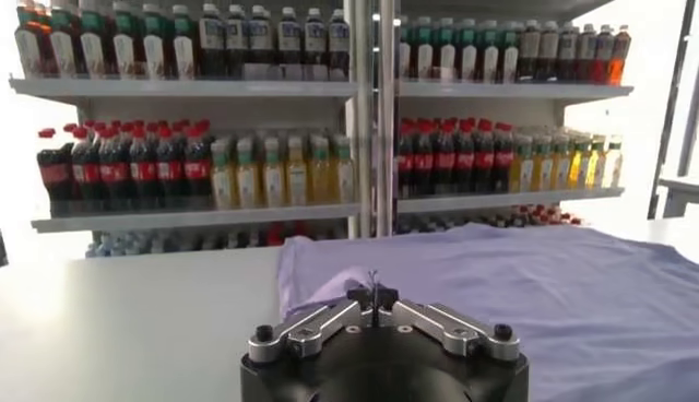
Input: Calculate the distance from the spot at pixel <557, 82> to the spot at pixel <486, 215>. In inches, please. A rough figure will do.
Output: 21 in
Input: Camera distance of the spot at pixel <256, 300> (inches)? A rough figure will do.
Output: 16 in
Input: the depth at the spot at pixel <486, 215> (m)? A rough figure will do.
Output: 1.45 m
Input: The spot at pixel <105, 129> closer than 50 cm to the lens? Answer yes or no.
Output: No
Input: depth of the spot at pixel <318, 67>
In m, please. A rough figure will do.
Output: 1.02 m
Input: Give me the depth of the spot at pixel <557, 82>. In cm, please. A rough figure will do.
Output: 121 cm
